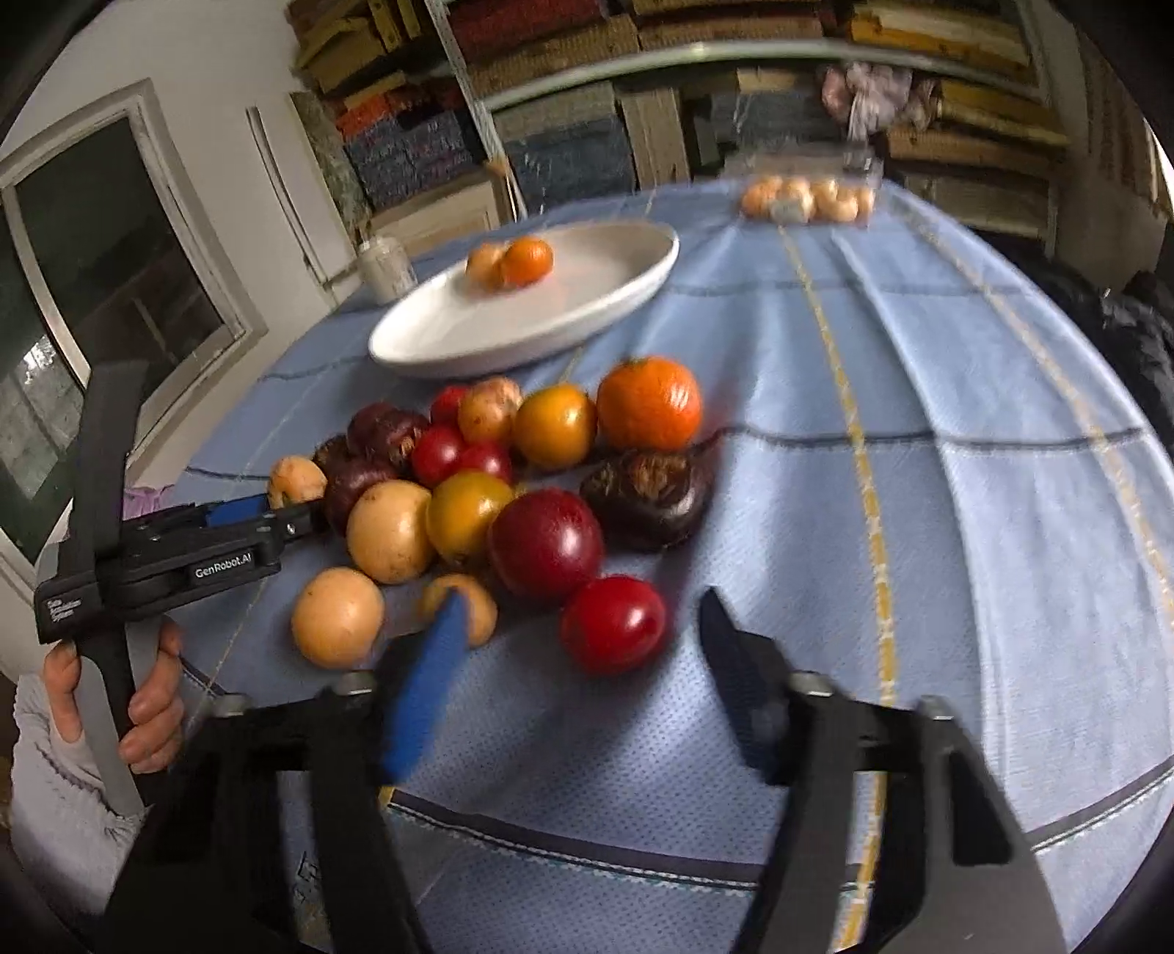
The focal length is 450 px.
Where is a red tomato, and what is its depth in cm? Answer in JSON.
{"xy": [613, 624], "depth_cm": 12.3}
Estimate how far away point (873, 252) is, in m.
0.286
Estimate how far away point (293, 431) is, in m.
0.347
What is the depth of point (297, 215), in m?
1.155
